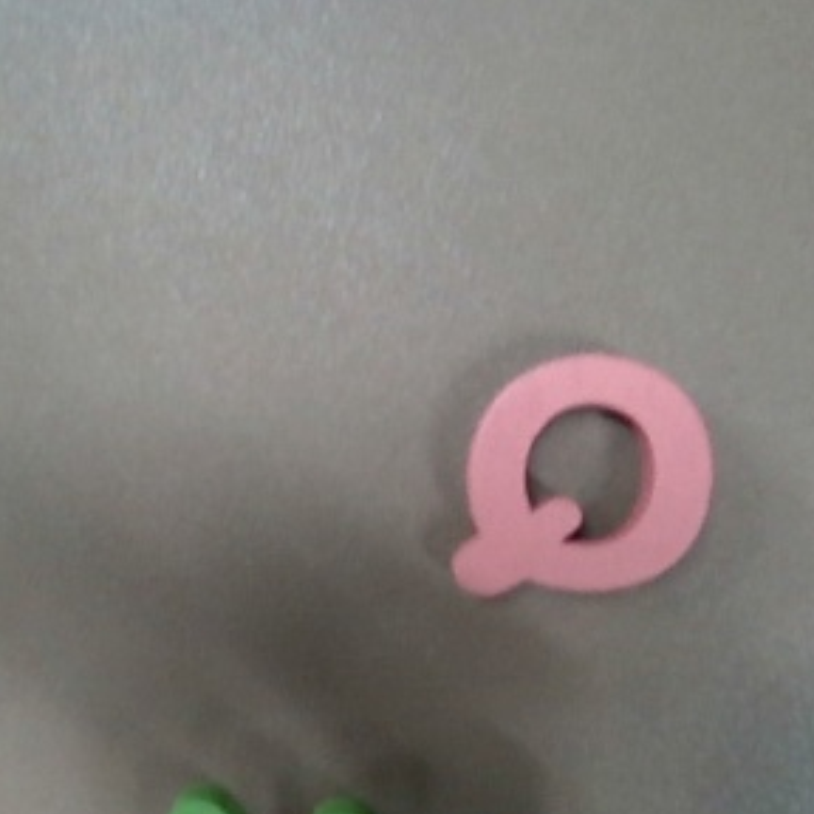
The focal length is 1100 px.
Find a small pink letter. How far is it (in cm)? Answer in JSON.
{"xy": [521, 544], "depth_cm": 15.0}
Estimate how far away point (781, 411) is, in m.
0.153
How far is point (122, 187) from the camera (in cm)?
15.3
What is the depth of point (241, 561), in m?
0.157
